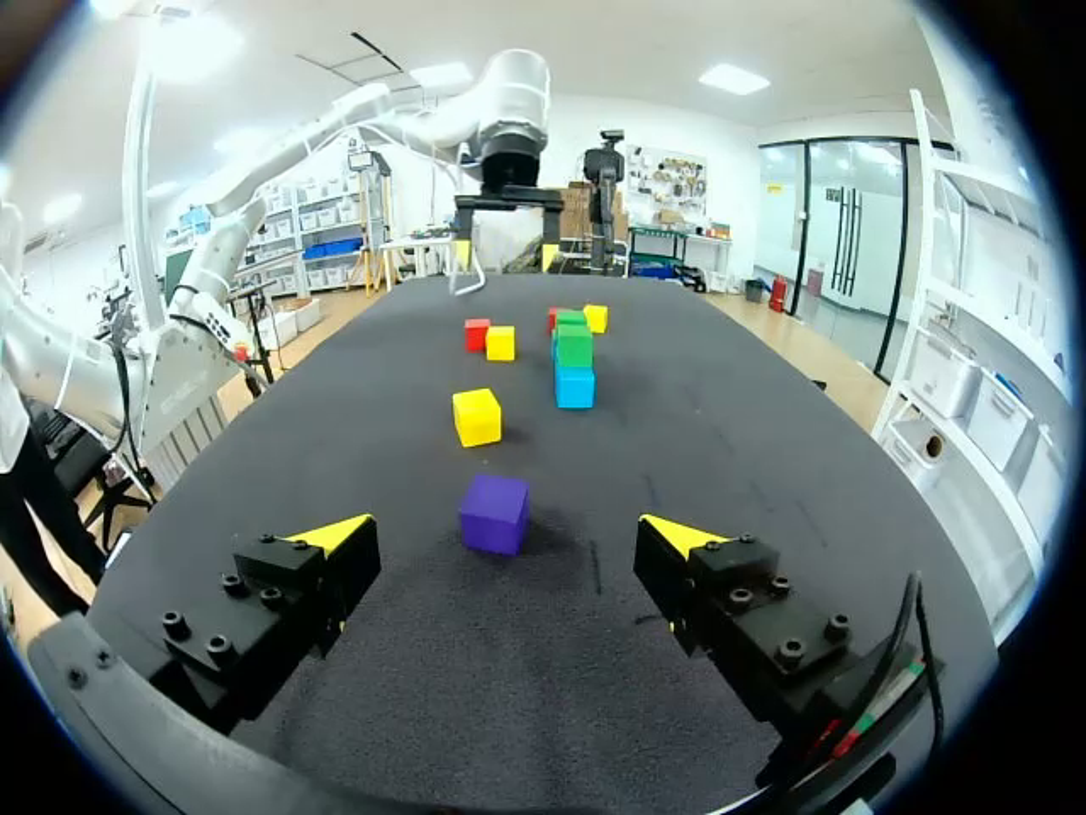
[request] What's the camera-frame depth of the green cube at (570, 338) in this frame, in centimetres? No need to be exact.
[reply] 30 centimetres
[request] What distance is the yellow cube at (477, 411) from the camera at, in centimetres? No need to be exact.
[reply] 25 centimetres
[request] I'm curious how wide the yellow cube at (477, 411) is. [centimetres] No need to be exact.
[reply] 3 centimetres
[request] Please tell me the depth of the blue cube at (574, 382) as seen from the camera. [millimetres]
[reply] 299 millimetres
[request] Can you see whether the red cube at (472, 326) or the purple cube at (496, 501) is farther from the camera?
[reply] the red cube
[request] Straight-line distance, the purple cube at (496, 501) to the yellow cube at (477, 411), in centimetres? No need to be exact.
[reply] 9 centimetres
